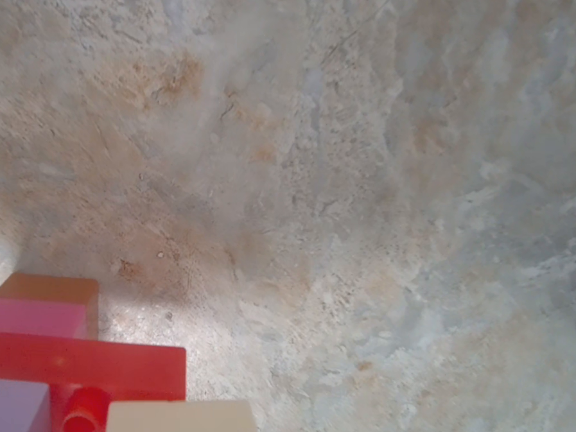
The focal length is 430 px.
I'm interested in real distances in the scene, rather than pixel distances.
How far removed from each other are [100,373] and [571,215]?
15.6cm

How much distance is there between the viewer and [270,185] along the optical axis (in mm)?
147

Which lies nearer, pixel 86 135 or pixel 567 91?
pixel 86 135

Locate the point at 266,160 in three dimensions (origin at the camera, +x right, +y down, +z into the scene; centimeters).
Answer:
(-0.9, -1.7, 14.4)

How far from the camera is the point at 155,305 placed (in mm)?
150

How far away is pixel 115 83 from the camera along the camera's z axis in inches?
5.04

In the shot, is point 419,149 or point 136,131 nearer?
point 136,131

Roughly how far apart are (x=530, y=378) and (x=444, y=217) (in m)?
0.070

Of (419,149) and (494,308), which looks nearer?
(419,149)

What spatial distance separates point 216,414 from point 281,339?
0.252ft

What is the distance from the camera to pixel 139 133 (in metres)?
0.133

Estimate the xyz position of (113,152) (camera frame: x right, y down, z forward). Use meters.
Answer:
(-0.058, -0.019, 0.133)

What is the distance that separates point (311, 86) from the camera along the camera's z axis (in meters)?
0.141

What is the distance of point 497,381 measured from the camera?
18.4cm

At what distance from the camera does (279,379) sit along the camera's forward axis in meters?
0.167

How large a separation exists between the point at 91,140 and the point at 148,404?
3.26 inches

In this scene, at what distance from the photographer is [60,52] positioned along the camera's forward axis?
12.2cm

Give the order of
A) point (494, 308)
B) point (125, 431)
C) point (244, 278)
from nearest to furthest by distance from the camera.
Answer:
1. point (125, 431)
2. point (244, 278)
3. point (494, 308)

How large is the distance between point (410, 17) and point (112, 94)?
0.092 metres

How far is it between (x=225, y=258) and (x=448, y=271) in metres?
0.077

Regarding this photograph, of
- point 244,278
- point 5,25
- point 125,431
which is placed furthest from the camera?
point 244,278

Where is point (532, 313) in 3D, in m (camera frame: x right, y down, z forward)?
(0.082, 0.032, 0.178)

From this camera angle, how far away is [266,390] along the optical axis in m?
0.167
